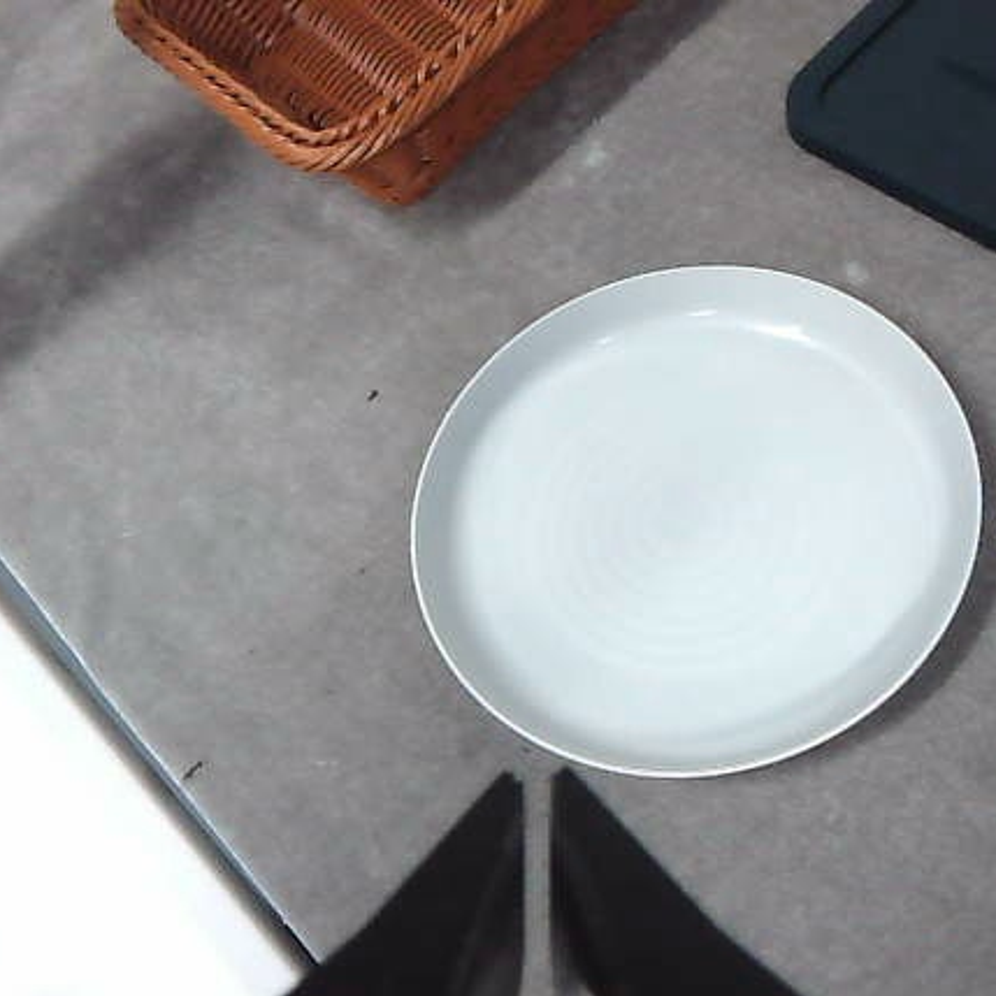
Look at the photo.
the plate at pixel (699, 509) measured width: 18.5 cm
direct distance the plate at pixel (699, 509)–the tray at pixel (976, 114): 18.7 cm
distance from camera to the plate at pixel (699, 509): 35.6 cm
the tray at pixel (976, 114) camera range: 39.1 cm
